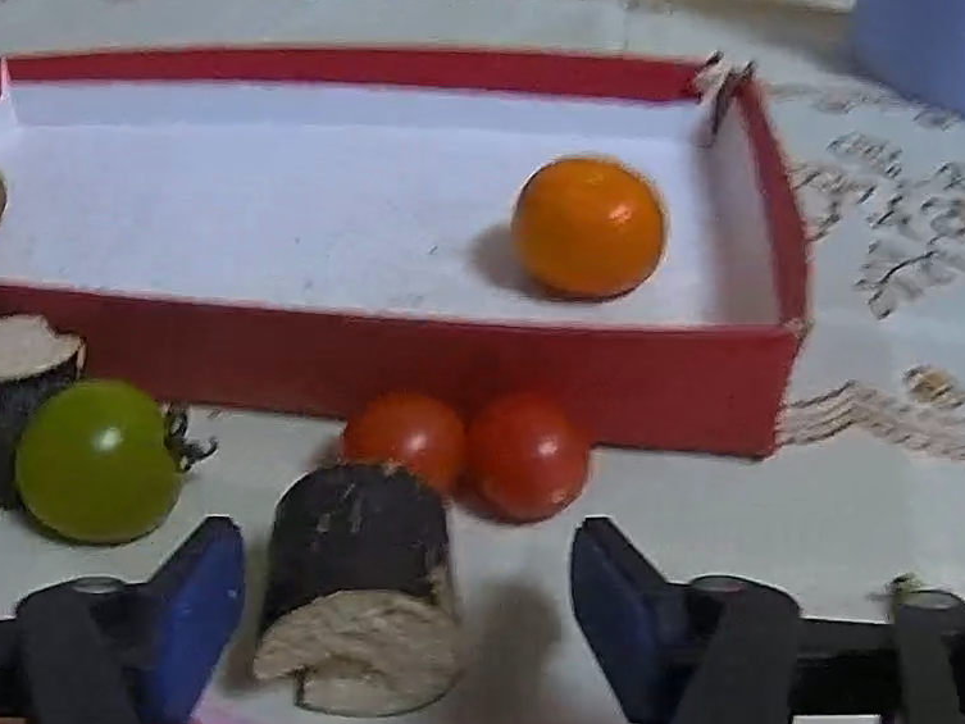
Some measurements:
How do the orange and the red tray compare, which is closer to the camera? the orange
Say how far the red tray at (258, 227) is from the orange at (592, 222). 11.5 cm
check: width of the orange < 2 cm? Return a boolean. false
